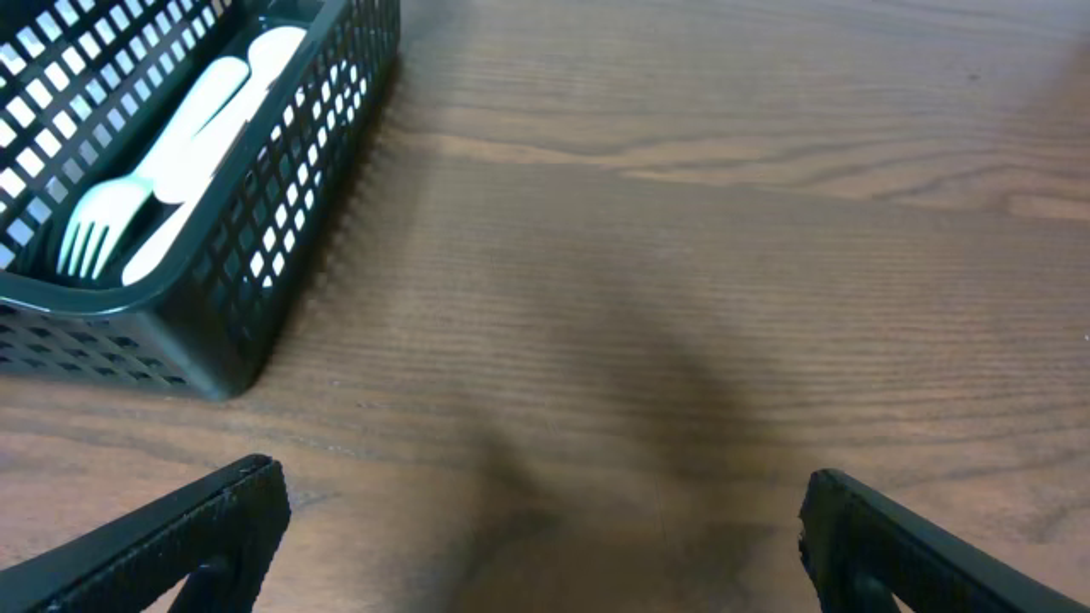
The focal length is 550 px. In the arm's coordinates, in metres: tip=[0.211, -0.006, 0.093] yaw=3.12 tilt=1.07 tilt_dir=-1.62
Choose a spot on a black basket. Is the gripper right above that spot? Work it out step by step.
Black basket: at (172, 334)
Going straight down, the gripper lands at: (524, 605)
Gap right in the picture ≈ -0.105 m
Gap up in the picture ≈ 0.060 m
Picture right, in the arm's axes = (cos(yaw), sin(yaw)) = (cos(3.12), sin(3.12)) = (-1.000, 0.022)
Picture up, in the arm's axes = (-sin(yaw), cos(yaw)) = (-0.022, -1.000)
Move = gap right × picture right + gap up × picture up = -0.105 × (-1.000, 0.022) + 0.060 × (-0.022, -1.000) = (0.104, -0.062) m
Target = tip + move = (0.211, -0.006) + (0.104, -0.062) = (0.315, -0.068) m
Distance to move = √(0.104² + (-0.062)²) = 0.121 m
Lined up (within 0.02 m)? 0.121 ≥ 0.02, so no
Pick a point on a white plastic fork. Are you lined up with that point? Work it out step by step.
White plastic fork: at (108, 206)
Going straight down, the gripper lands at: (524, 605)
Gap right in the picture ≈ -0.190 m
Gap up in the picture ≈ 0.152 m
Picture right, in the arm's axes = (cos(yaw), sin(yaw)) = (cos(3.12), sin(3.12)) = (-1.000, 0.022)
Picture up, in the arm's axes = (-sin(yaw), cos(yaw)) = (-0.022, -1.000)
Move = gap right × picture right + gap up × picture up = -0.190 × (-1.000, 0.022) + 0.152 × (-0.022, -1.000) = (0.187, -0.156) m
Target = tip + move = (0.211, -0.006) + (0.187, -0.156) = (0.398, -0.162) m
Distance to move = √(0.187² + (-0.156)²) = 0.244 m
Lined up (within 0.02 m)? 0.244 ≥ 0.02, so no
